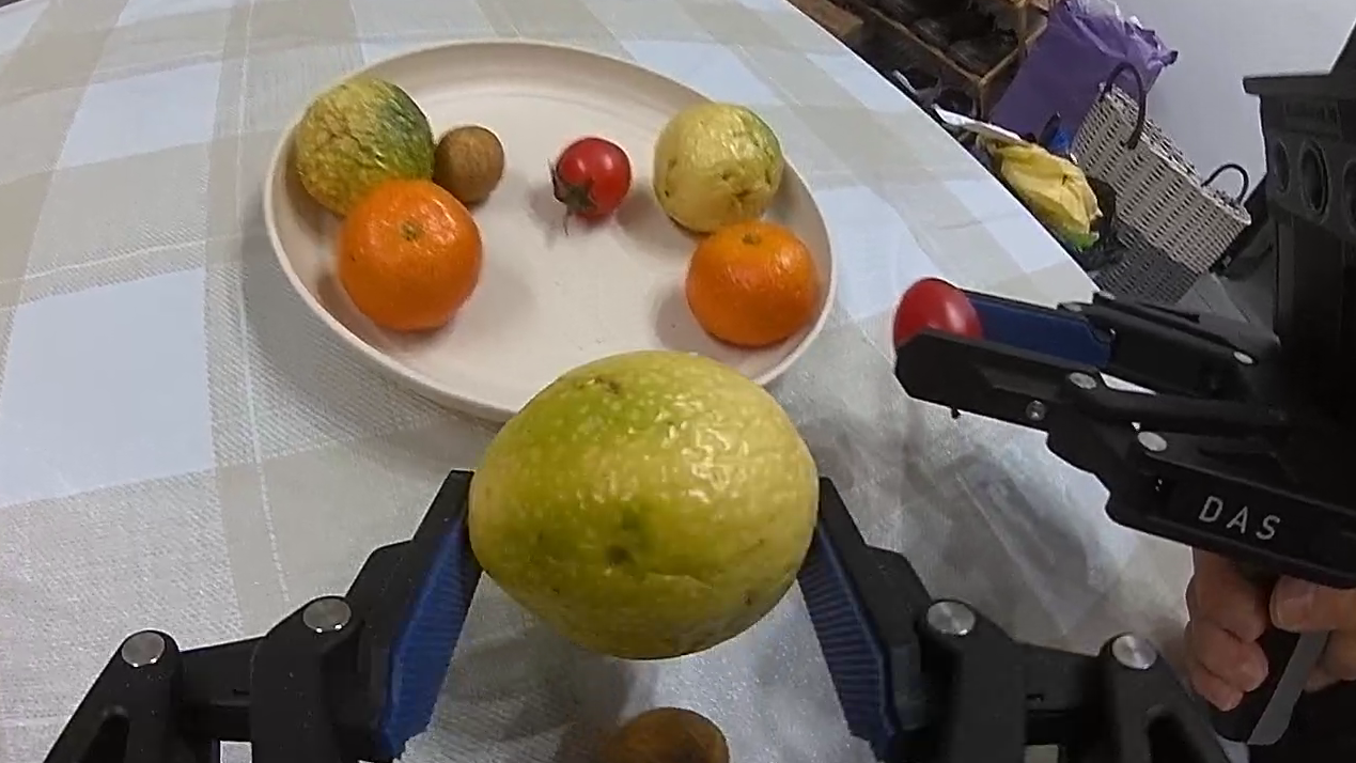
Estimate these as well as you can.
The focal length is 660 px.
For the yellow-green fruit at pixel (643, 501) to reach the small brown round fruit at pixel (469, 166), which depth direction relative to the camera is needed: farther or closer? farther
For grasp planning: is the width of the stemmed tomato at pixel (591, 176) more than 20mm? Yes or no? yes
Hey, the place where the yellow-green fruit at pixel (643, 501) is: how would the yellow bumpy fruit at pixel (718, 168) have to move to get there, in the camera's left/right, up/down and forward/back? left 33mm, then down 88mm, then back 182mm
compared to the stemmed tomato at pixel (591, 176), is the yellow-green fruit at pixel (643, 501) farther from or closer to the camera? closer
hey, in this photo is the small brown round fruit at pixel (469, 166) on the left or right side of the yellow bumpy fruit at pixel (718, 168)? left
